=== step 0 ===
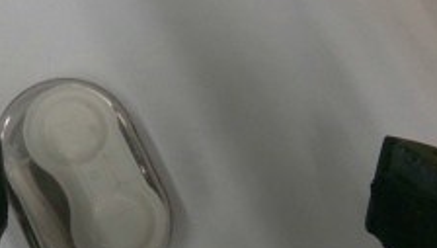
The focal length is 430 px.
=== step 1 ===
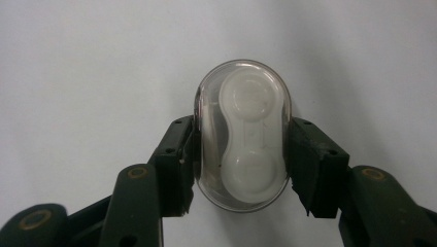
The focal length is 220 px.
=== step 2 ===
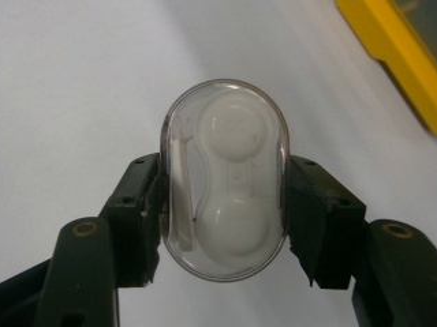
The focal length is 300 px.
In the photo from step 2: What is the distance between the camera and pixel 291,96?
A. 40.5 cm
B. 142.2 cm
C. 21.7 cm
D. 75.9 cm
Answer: C
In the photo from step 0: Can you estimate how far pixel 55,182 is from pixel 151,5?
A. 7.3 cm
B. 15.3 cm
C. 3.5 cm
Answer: A
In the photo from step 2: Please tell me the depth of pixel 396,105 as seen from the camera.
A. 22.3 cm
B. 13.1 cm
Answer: A
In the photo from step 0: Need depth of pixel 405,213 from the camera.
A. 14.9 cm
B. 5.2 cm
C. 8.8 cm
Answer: C
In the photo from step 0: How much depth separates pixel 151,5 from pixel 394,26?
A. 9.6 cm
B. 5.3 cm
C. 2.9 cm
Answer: C
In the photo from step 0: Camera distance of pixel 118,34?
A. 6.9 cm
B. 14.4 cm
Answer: B
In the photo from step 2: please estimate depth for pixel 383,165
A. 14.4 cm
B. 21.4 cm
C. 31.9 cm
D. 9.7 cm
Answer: B
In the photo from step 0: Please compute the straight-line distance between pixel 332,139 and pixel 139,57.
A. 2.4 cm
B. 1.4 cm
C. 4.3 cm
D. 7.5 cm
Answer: D
